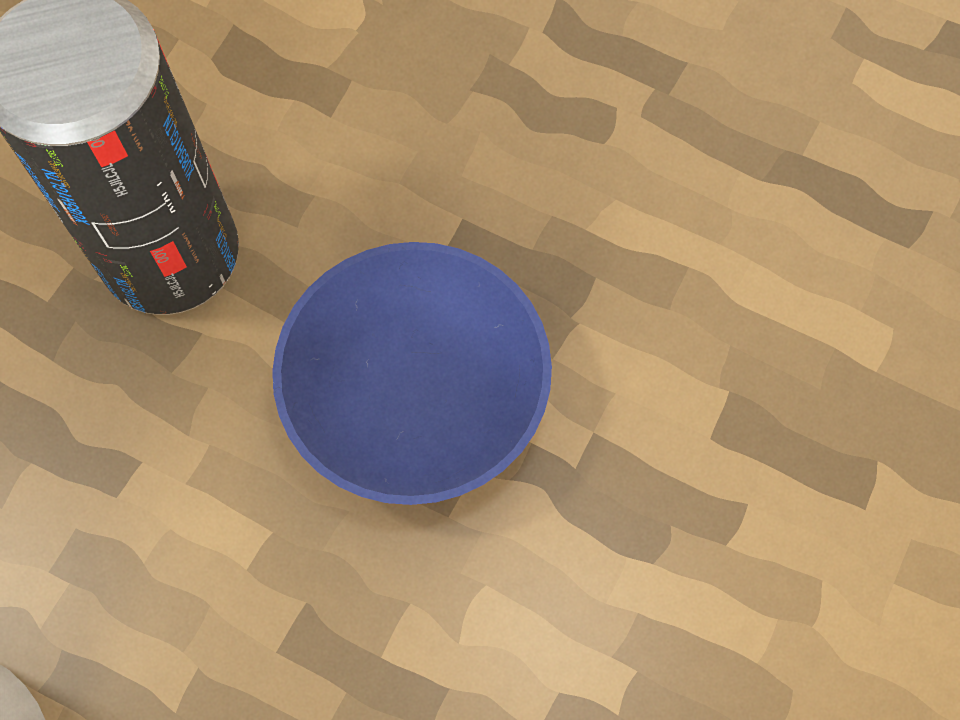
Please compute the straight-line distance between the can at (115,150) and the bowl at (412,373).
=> 0.143 m.
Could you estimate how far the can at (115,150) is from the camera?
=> 0.387 m.
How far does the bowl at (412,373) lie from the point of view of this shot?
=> 0.485 m.
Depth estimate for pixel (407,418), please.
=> 0.479 m.
